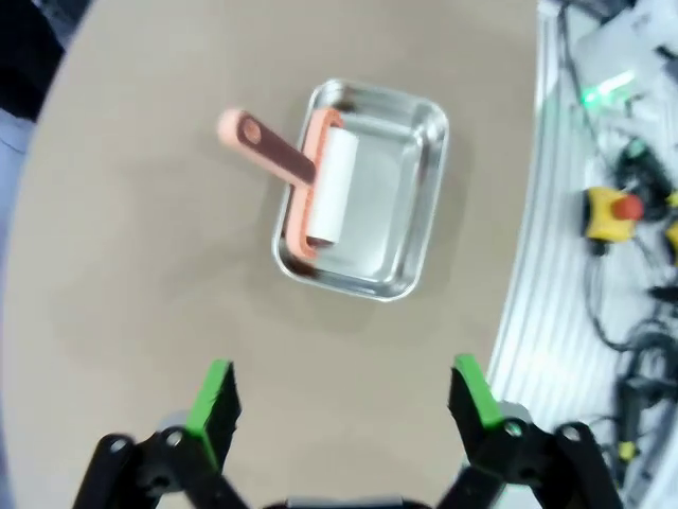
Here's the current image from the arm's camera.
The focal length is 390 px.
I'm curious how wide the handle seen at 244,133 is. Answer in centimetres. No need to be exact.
2 centimetres
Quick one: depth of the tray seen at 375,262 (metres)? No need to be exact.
0.38 metres
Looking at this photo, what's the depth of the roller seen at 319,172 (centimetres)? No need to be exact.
32 centimetres
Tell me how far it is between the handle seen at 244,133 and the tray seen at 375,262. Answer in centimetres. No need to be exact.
20 centimetres
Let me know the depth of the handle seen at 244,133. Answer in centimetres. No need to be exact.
22 centimetres
